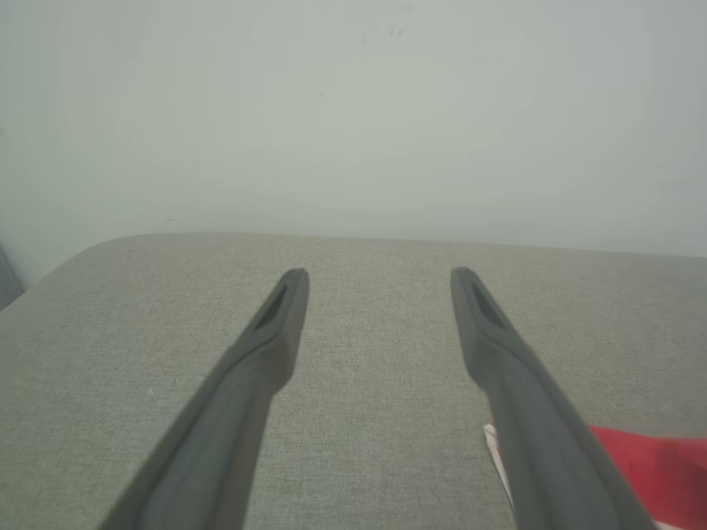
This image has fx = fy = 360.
1. How far from the camera would you say pixel 652,199 is, in inches? Leave out the unit.
23.9
2. Find the depth of pixel 44,149. (Unit: inches) Leave out the unit.
24.6
3. Which is nearest the camera out of pixel 90,132 and pixel 588,374?
pixel 588,374
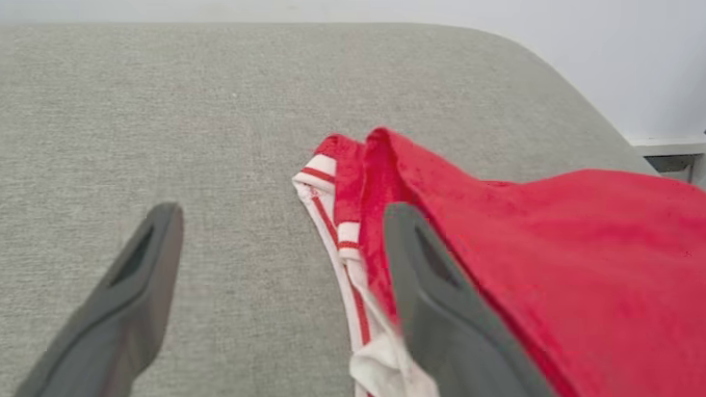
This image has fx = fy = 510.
4. How far from the camera would you say pixel 369,203 is, in inches? Leave out the unit.
9.0
5. Find the depth of pixel 442,57. (Unit: inches) Leave out the unit.
15.3
6. Which is nearest the camera out of pixel 308,210 and pixel 283,10?
pixel 308,210
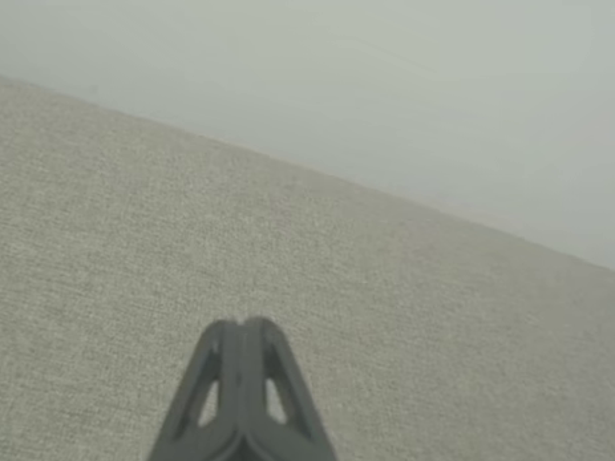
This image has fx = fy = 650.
7. How far from the camera would you say pixel 105,377 is, in inches? Leave out the unit.
9.2
8. Find the depth of pixel 124,173. (Unit: inches) Leave out the unit.
14.4
9. Which is nearest the camera out of pixel 92,157 and pixel 387,416?
pixel 387,416
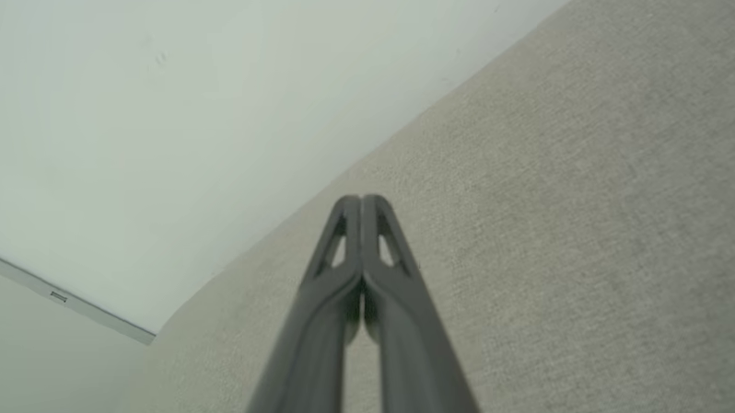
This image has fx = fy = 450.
10. How far from the camera would you say pixel 267,13 is, in inches? Leave out the unit.
22.8
11. Find the depth of pixel 137,392. (Unit: inches) Leave out the unit.
24.4
12. Which is nearest the camera out of pixel 286,264 and pixel 428,233?
pixel 428,233
